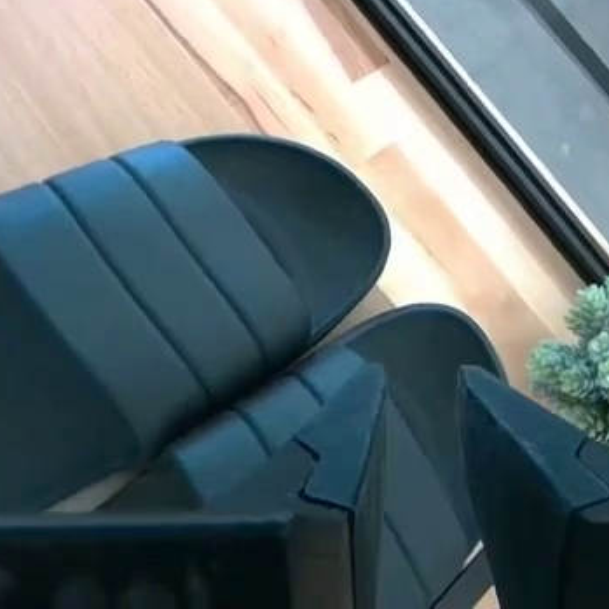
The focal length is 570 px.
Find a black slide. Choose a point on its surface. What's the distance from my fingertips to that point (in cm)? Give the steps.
Where the fingertips would meet: at (437, 389), depth ~ 10.9 cm
Black slide: at (149, 276), depth ~ 17.3 cm
Ahead = object depth - fingertip depth = 17.3 - 10.9 = 6.4 cm
Right of the fingertips ~ -8.1 cm
Down from the fingertips ~ -2.3 cm
Total distance = sqrt(ahead**2 + right**2 + down**2) = sqrt(6.4**2 + (-8.1)**2 + (-2.3)**2) = 10.6 cm
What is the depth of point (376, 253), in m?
0.227
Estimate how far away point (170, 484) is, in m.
0.166
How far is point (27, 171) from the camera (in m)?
0.225
